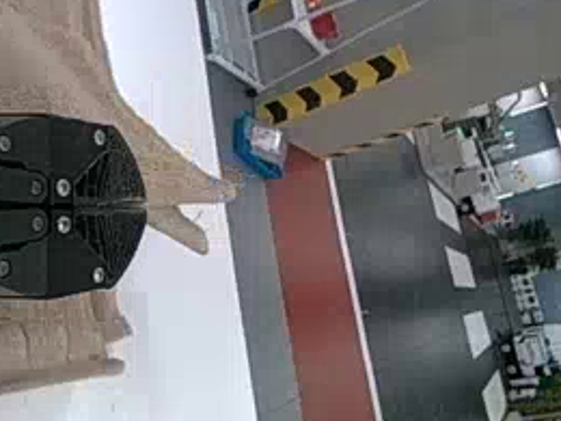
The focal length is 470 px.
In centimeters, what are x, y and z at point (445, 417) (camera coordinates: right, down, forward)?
(144.1, 180.6, 402.9)

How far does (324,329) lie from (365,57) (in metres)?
1.400

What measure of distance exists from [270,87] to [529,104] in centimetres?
1107.9

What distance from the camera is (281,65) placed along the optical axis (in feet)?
7.642

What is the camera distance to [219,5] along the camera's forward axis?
7.197 ft

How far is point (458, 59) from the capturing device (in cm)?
206.8

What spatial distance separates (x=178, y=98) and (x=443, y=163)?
6.659 meters

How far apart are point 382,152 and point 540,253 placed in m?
10.323

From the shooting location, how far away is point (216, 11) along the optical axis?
2.162 meters

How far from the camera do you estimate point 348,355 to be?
8.757ft

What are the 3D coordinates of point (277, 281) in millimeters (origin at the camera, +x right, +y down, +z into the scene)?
(-13, 328, 2177)

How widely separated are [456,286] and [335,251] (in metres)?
3.926

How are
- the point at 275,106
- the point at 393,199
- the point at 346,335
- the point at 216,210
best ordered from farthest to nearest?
the point at 393,199 → the point at 346,335 → the point at 275,106 → the point at 216,210

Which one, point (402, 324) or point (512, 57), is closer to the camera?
point (512, 57)

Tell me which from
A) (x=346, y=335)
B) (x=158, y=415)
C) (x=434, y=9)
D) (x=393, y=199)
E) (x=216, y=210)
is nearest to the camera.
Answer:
(x=158, y=415)

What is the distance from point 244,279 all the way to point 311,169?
118.5 cm

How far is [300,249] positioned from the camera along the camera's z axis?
2.526m

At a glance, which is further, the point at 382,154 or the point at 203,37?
the point at 382,154

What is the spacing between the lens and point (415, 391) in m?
3.503

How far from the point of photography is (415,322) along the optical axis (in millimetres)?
4022

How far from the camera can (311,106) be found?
2289 mm

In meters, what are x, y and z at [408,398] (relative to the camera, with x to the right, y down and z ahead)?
(0.933, 1.361, 3.367)

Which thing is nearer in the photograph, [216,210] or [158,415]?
[158,415]
